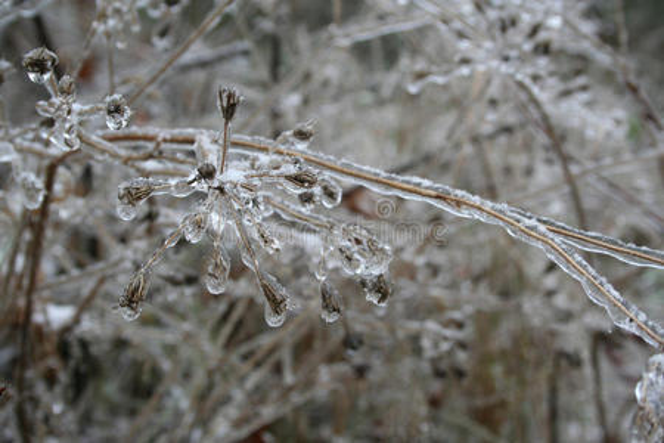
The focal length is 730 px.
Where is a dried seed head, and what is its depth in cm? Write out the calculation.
Pixel: (133, 296)
Opposite edges: (126, 319), (142, 270)
Apparent size = √((142 - 126)² + (319 - 270)²) = 52 px
Physical size ≈ 1.2 cm
Distance = focal length × physical size / apparent size = 730 × 1.2 / 52 = 16.8 cm
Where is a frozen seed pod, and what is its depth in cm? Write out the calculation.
Pixel: (273, 300)
Opposite edges: (267, 273), (279, 325)
Apparent size = √((279 - 267)² + (325 - 273)²) = 53 px
Physical size ≈ 1.2 cm
Distance = focal length × physical size / apparent size = 730 × 1.2 / 53 = 16.5 cm
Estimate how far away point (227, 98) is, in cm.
16.7
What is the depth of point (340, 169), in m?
0.176
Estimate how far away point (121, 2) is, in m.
0.247
